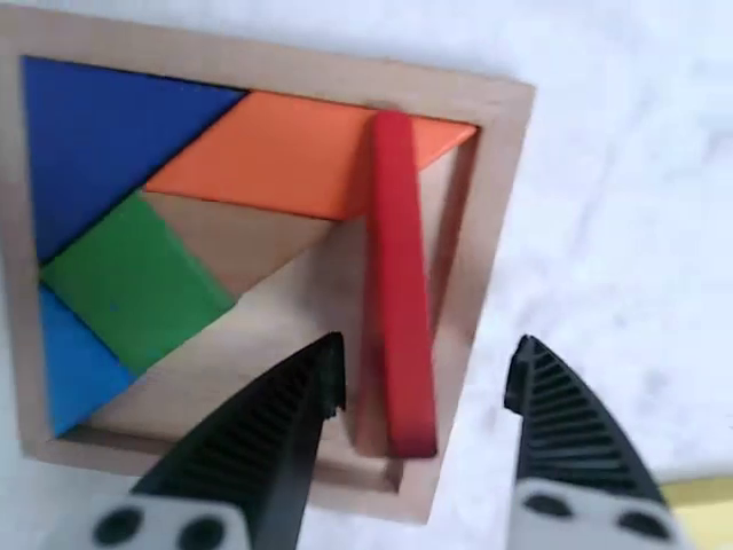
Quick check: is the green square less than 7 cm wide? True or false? true
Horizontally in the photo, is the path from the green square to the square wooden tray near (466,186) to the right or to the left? right
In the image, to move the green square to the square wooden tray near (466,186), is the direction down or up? up
